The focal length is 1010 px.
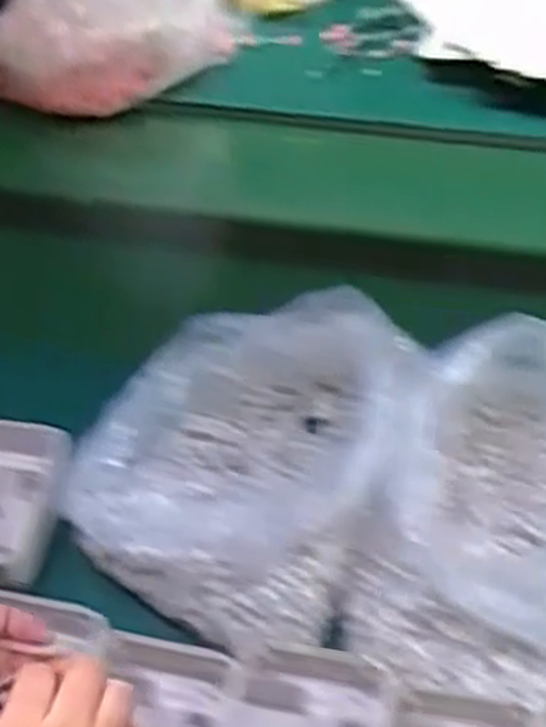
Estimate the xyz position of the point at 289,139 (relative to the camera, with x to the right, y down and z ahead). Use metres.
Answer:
(0.020, -0.240, 1.165)

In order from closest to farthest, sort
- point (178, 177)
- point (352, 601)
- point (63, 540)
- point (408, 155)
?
point (352, 601) < point (63, 540) < point (408, 155) < point (178, 177)

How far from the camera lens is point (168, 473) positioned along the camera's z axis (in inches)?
29.82

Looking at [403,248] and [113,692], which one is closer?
[113,692]

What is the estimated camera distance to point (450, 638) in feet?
2.140

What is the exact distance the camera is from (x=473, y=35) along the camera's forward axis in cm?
148.6

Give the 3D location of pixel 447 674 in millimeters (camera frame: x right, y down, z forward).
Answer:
(116, 206, 647)

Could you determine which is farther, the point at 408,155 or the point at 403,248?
the point at 408,155

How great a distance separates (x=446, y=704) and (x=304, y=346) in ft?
1.015

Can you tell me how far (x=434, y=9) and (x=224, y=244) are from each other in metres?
0.654

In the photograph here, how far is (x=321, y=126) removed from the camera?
45.60 inches

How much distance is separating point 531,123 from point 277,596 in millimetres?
673

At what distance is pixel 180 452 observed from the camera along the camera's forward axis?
77.9 cm

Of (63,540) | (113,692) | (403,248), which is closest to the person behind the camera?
(113,692)

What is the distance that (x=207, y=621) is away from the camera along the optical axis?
0.687 meters

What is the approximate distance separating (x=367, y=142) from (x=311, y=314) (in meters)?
0.399

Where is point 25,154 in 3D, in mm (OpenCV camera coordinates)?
(-298, -246, 1312)

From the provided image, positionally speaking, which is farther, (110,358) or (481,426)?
(110,358)

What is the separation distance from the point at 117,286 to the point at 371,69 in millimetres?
403

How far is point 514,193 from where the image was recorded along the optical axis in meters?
1.125

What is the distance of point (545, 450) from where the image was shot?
29.89 inches

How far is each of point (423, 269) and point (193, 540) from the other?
41.5 centimetres

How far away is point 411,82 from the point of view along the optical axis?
3.982 ft
